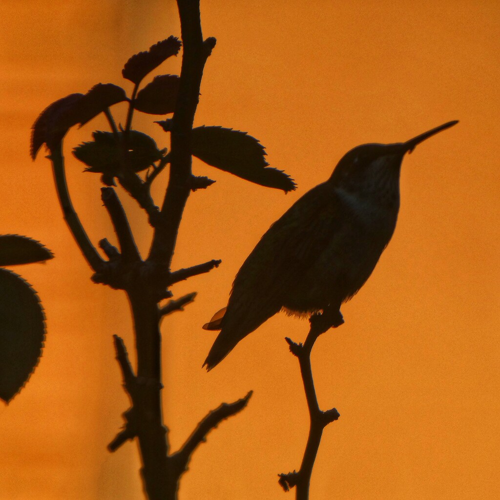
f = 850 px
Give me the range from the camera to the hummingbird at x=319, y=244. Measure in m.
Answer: Its depth is about 0.204 meters.
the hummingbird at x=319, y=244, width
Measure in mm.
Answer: Close to 26 millimeters.
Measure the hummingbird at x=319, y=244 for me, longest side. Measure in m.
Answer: Roughly 0.086 meters.
